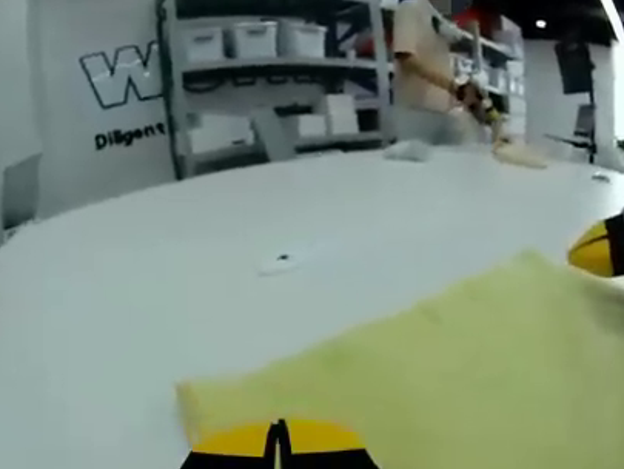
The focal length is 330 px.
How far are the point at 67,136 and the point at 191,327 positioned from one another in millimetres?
2360

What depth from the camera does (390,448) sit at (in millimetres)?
124

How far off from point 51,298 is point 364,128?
288.5 cm

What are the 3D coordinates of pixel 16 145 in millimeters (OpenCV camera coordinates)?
(-1818, -640, 1376)

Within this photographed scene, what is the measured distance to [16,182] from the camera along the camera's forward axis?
4.207 feet

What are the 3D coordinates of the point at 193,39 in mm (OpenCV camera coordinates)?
(-659, -1189, 1615)

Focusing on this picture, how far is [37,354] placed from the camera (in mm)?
184

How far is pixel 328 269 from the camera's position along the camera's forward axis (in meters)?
0.305

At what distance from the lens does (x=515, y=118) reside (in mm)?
3694

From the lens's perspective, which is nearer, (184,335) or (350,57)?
(184,335)

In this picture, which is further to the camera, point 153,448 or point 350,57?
point 350,57

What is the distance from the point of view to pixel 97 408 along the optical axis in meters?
0.146

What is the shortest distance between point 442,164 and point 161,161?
2.037 metres

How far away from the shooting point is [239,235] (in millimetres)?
400

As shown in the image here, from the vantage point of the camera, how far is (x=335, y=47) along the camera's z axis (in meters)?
2.642

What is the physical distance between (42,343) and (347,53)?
258.3 cm

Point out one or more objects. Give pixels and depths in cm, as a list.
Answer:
- person (429,50): 125.4 cm
- pale yellow garment (496,395): 14.5 cm
- white table (113,304): 25.8 cm

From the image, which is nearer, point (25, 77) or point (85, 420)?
point (85, 420)
